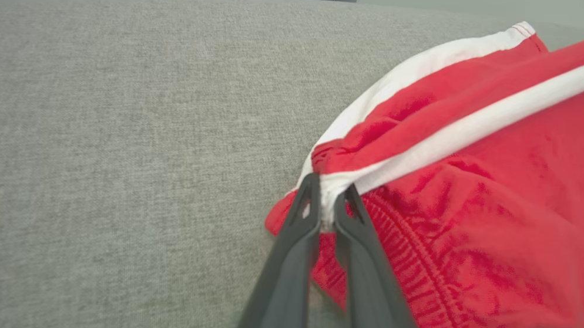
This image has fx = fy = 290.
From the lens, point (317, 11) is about 0.218 meters away.
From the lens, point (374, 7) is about 0.238 meters away.
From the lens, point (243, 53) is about 0.176 meters away.
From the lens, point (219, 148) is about 0.138 meters away.
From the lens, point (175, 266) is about 0.110 meters away.
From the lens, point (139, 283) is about 0.106 meters away.
